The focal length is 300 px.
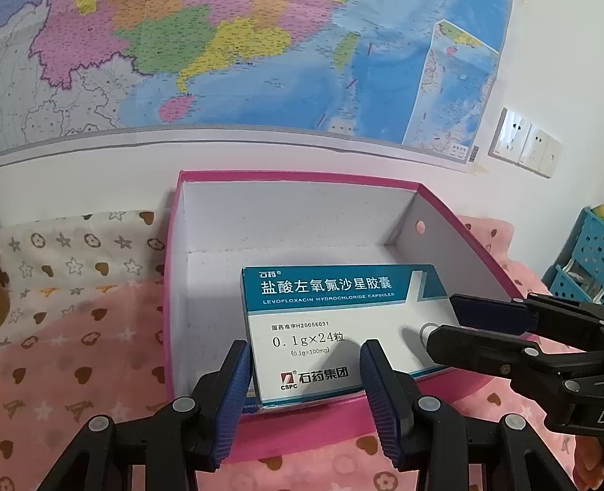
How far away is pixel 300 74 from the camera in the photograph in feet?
0.91

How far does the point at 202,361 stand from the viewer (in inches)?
9.10

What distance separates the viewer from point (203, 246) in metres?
0.33

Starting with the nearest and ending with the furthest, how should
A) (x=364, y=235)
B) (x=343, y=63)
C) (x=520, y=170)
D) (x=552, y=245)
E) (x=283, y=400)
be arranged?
(x=283, y=400), (x=343, y=63), (x=364, y=235), (x=520, y=170), (x=552, y=245)

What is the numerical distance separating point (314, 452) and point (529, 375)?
0.17m

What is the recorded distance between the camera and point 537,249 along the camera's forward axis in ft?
2.03

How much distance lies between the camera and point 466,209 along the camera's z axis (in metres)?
0.46

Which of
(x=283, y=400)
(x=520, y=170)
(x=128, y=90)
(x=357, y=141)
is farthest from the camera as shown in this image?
(x=520, y=170)

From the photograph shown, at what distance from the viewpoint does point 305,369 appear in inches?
4.37

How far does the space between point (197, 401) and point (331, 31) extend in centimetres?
32.8

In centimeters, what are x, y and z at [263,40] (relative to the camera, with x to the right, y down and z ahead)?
(-3.9, -20.6, 24.5)

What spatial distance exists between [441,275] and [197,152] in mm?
311

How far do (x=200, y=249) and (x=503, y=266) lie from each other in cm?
50.9

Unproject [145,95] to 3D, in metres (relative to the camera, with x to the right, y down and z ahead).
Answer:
(-0.157, -0.155, 0.245)

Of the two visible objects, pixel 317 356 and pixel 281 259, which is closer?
pixel 317 356

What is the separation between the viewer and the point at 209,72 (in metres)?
0.25

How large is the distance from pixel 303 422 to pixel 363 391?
38mm

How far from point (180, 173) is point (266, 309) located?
0.652 feet

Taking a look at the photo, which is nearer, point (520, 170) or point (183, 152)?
point (183, 152)

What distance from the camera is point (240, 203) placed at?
31.1 centimetres

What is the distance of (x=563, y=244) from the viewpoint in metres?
0.67

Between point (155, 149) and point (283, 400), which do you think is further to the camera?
point (155, 149)

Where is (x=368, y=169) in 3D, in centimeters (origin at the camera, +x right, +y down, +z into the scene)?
(8.5, -9.9, 36.9)
